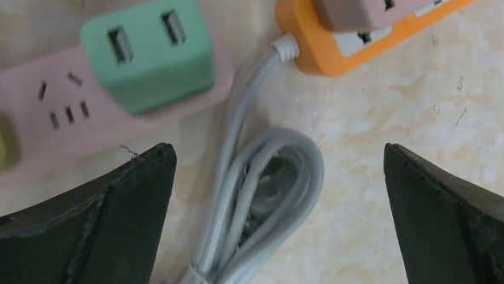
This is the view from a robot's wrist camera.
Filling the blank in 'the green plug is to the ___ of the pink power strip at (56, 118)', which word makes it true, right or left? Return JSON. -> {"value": "right"}
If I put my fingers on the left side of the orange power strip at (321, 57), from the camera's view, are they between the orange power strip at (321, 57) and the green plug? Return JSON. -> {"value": "yes"}
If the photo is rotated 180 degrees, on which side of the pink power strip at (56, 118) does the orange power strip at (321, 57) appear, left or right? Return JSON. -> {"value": "left"}
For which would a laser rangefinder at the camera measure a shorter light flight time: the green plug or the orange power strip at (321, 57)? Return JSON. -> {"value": "the green plug"}
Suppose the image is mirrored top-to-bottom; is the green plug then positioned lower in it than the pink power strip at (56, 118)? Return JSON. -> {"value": "yes"}
